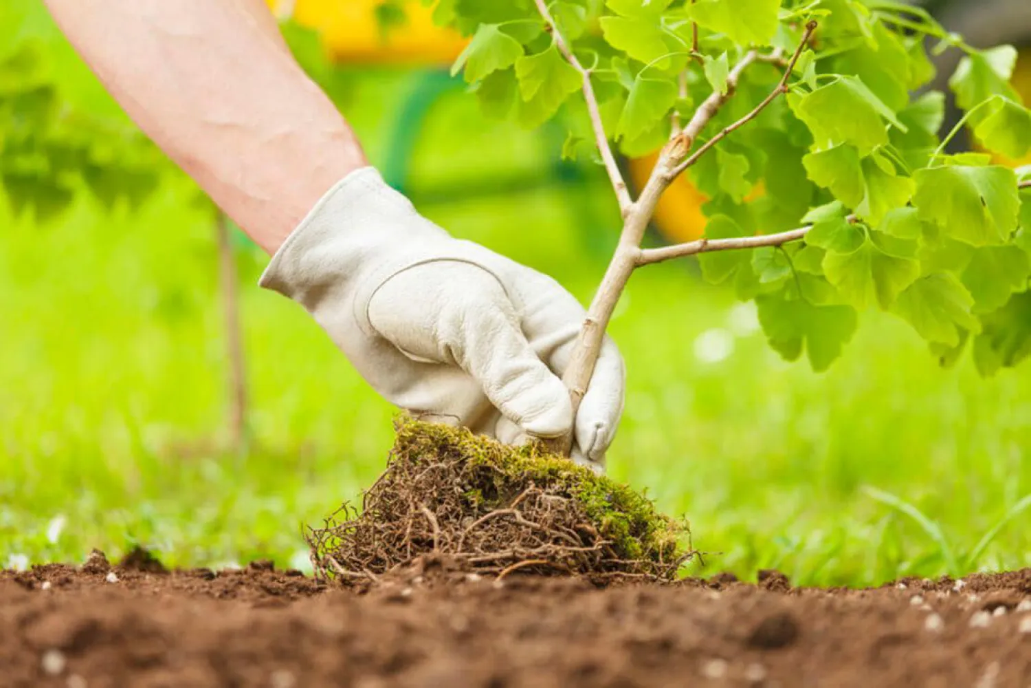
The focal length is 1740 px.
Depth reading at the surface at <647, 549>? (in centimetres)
93.3
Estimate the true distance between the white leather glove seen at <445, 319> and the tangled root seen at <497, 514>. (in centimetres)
11.3
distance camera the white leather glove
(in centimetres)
94.9
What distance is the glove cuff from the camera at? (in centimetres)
98.8
